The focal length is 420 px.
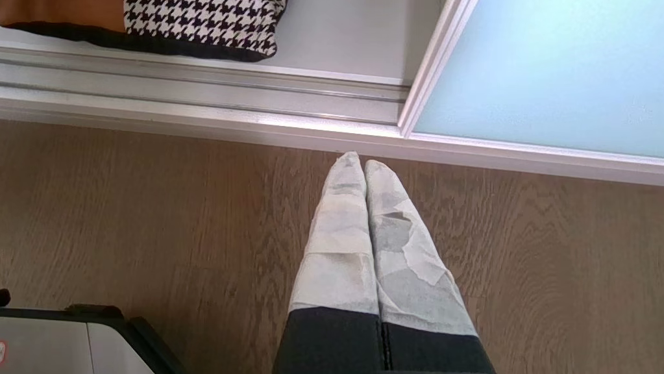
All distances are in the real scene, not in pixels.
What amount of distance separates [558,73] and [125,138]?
678 mm

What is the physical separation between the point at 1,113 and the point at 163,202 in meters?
0.336

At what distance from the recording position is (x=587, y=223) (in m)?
0.739

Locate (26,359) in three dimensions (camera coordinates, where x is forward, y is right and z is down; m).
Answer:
(0.407, -0.306, 0.173)

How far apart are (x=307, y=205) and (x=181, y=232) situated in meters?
0.220

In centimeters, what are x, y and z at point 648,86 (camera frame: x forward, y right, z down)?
(46.6, 34.8, -11.1)

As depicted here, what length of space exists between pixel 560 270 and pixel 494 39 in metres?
0.477

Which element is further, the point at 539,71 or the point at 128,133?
the point at 128,133

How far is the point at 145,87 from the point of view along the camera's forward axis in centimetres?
69.1

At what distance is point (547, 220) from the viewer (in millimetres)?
736

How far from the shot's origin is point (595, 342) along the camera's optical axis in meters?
0.693

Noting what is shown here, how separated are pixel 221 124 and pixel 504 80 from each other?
441mm

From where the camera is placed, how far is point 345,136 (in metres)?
0.700

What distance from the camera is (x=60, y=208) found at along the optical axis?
706mm

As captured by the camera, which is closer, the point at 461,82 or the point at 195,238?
the point at 461,82

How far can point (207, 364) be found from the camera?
2.145 ft

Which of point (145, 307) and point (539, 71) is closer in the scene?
point (539, 71)

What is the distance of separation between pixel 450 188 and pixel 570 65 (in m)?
0.329

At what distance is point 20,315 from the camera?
424mm

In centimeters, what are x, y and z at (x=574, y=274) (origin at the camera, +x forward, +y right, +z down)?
(71.6, 41.2, 15.0)

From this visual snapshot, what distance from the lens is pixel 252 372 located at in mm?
654
